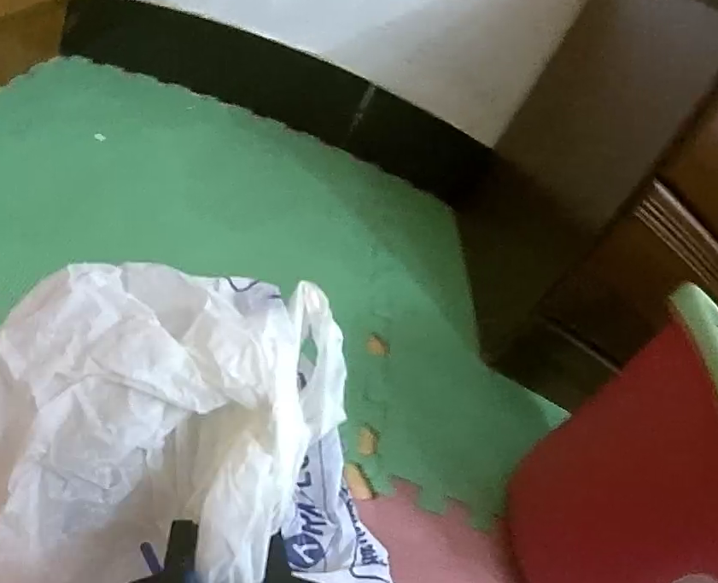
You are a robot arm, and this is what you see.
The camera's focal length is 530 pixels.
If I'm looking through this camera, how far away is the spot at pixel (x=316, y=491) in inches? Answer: 5.7 inches.
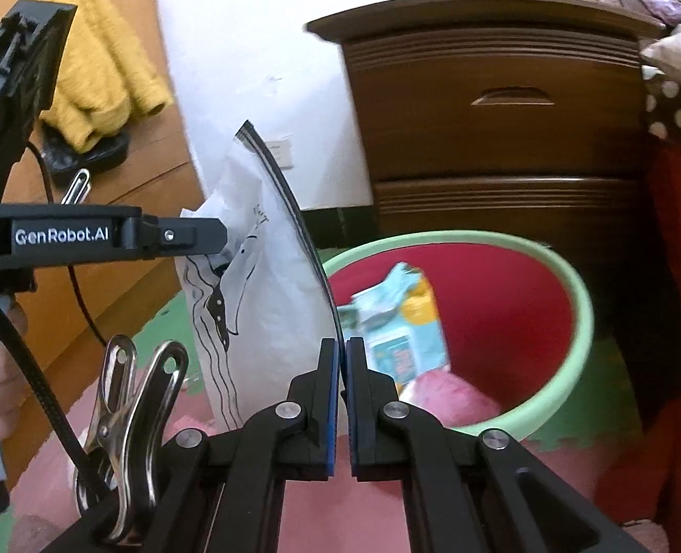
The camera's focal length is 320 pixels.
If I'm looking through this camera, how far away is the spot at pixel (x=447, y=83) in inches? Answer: 12.0 inches.
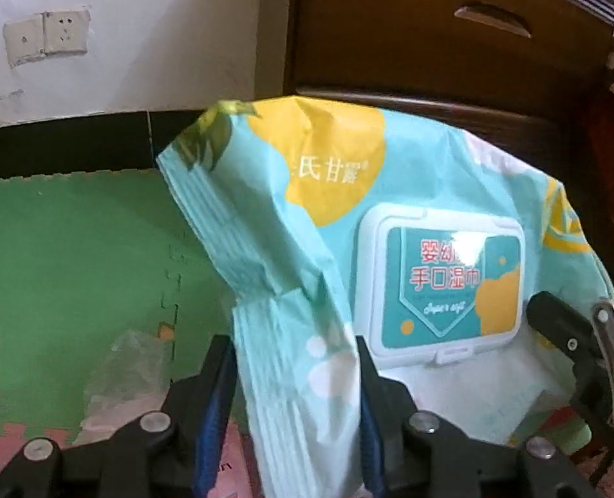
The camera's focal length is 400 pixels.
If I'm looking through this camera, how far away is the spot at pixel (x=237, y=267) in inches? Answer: 4.0 inches.
